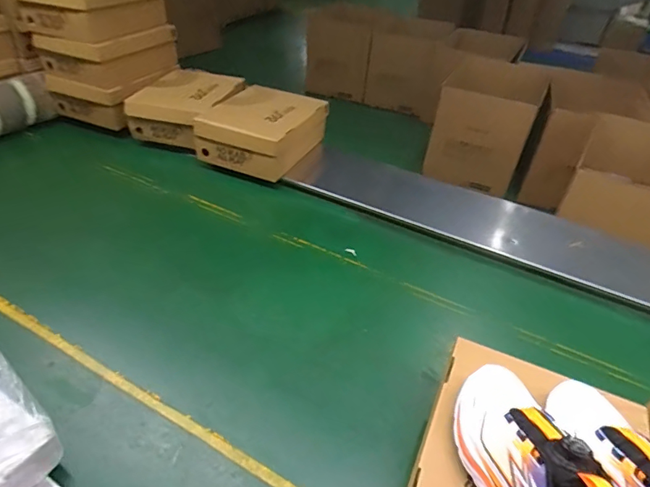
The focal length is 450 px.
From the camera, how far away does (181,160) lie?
129.8 cm

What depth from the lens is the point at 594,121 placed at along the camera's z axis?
2.090m

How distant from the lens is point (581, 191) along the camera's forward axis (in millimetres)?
1754

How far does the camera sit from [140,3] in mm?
1331

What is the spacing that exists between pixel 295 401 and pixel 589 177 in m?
1.549

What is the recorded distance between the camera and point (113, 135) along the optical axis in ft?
4.384

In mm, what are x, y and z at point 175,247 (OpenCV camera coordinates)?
(-400, 10, 1194)

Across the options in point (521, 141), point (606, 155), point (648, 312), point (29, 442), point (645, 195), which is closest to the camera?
point (29, 442)

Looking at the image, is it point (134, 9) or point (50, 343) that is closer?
point (50, 343)

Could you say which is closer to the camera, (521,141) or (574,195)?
(574,195)

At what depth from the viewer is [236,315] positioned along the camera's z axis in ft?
2.872

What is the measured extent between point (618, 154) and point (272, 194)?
174.0cm

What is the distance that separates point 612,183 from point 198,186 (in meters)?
1.493

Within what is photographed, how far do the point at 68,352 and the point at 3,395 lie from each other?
0.157 metres

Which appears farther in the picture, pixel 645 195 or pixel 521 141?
pixel 521 141

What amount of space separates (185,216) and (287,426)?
0.676 metres

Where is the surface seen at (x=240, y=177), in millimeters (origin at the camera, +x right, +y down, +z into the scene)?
(-233, -180, 1224)

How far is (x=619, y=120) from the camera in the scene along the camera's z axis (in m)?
2.011

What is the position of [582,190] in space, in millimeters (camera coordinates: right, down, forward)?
(987, -204, 1749)

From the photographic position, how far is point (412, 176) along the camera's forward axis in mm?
1312

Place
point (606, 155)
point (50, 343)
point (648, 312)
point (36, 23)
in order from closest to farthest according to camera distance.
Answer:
point (50, 343)
point (648, 312)
point (36, 23)
point (606, 155)

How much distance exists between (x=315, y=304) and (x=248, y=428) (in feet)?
0.843

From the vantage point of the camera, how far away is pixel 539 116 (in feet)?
7.406
